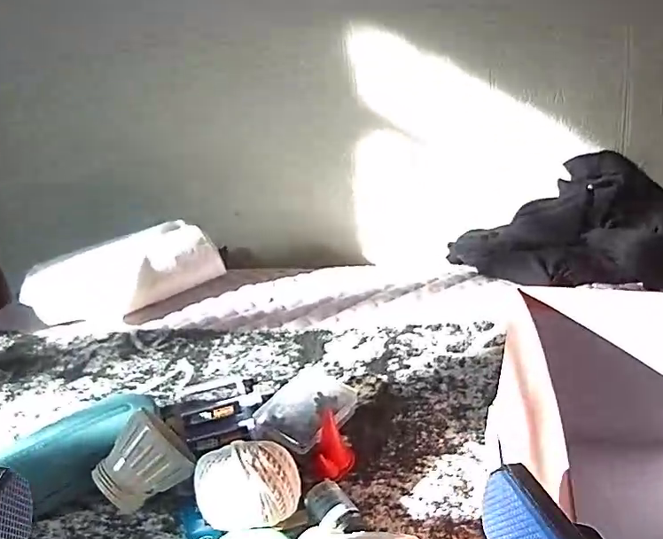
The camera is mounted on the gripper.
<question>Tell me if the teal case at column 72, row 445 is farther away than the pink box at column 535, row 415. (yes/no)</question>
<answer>Yes</answer>
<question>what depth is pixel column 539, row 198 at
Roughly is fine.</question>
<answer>65 centimetres</answer>
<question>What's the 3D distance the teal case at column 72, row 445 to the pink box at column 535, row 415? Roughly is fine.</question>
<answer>31 centimetres</answer>
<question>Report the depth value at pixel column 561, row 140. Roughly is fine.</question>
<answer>62 centimetres</answer>
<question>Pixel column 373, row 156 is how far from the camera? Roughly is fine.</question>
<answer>67 centimetres</answer>
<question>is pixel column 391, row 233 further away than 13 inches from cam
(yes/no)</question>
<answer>Yes</answer>
